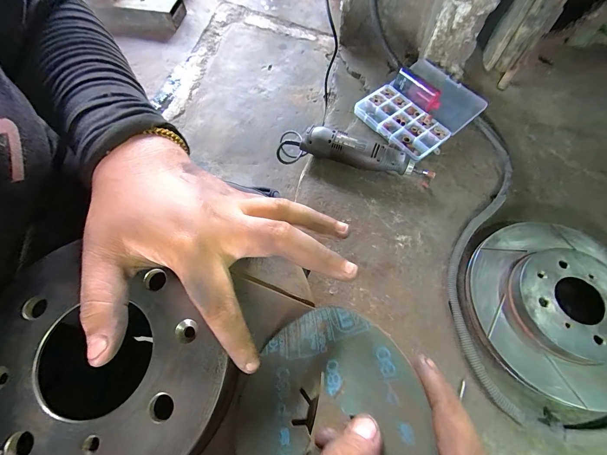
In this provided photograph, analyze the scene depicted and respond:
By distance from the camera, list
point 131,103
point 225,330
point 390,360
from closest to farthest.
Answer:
point 390,360, point 225,330, point 131,103

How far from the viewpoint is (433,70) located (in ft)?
1.973

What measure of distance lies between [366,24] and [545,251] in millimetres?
576

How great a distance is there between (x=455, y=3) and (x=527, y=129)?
27.6 centimetres

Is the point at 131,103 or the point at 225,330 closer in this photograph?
the point at 225,330

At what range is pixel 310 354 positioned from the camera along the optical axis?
170 mm

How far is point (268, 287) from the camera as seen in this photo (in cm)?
20.3

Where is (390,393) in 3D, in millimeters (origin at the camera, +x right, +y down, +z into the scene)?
(39, 75, 130)

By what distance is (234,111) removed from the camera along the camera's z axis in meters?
0.913

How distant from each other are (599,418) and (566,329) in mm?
114

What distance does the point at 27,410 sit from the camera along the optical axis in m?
0.154

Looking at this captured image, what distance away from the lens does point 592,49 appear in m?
0.599

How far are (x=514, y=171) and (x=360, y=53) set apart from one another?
428mm

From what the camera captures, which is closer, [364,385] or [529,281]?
[364,385]

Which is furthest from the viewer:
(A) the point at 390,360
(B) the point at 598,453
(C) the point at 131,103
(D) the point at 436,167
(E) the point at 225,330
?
(D) the point at 436,167

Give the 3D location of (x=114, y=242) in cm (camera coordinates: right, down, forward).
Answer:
(-9.9, 0.8, 15.3)

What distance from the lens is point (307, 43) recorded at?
3.479 feet

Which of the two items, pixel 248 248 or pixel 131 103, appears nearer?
pixel 248 248

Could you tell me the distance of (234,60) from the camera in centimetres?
101.6

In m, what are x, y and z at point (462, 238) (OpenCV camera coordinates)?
(0.258, 0.019, 0.470)

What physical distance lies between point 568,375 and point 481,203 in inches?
10.53

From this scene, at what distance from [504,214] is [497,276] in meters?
0.120

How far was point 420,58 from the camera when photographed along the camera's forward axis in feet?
2.012
